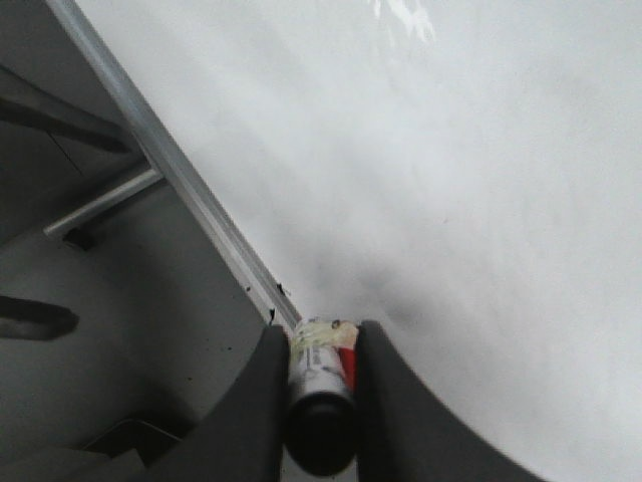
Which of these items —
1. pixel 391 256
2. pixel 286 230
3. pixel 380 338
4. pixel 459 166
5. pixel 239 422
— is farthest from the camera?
pixel 286 230

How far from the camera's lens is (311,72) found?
0.23m

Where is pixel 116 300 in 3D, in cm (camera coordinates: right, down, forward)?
(-47.4, 16.0, 112.6)

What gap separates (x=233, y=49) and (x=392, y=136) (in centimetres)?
10.4

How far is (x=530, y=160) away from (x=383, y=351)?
0.11 meters

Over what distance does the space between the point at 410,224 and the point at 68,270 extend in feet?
3.81

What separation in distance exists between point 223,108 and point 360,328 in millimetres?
188

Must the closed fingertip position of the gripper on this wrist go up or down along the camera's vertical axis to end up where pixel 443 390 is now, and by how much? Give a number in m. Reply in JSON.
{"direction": "down", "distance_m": 0.036}

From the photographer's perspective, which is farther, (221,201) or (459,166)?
(221,201)

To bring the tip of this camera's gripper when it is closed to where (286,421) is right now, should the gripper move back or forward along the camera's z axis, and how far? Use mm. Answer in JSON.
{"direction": "back", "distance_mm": 27}

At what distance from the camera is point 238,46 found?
253mm

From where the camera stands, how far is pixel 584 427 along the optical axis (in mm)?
180

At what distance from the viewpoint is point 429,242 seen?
20.5 cm

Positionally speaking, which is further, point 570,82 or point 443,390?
point 443,390

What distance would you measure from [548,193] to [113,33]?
28.1 cm

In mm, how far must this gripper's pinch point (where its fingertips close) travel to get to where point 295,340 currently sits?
14

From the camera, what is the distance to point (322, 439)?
0.09m

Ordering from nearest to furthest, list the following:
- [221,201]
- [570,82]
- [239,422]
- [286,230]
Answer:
[239,422] → [570,82] → [286,230] → [221,201]

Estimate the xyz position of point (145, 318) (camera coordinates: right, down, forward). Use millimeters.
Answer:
(-390, 192, 1075)

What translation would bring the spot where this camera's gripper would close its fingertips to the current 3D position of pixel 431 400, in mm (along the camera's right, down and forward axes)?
(17, -4, -37)

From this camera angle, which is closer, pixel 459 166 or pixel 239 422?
pixel 239 422

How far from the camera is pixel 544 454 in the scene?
0.622 feet

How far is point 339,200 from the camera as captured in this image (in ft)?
0.75

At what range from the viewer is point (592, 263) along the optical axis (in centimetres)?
17.1

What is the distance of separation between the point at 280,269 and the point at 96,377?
3.239 ft

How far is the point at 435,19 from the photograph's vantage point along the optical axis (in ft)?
0.63

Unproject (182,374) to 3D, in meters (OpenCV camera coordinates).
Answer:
(-0.291, 0.292, 1.005)
